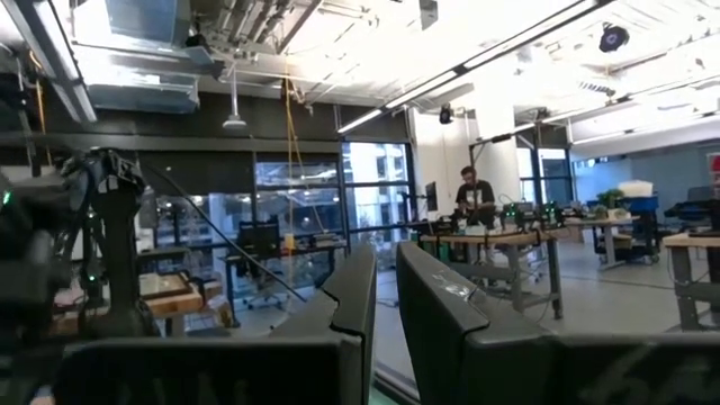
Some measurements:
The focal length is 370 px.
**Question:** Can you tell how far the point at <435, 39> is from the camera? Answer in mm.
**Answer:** 3822 millimeters.

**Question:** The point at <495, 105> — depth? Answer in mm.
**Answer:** 4735 millimeters.

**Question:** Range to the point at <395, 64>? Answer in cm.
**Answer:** 429.2 centimeters.

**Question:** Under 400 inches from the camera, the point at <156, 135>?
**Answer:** Yes.

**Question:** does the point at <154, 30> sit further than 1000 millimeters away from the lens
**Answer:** Yes.

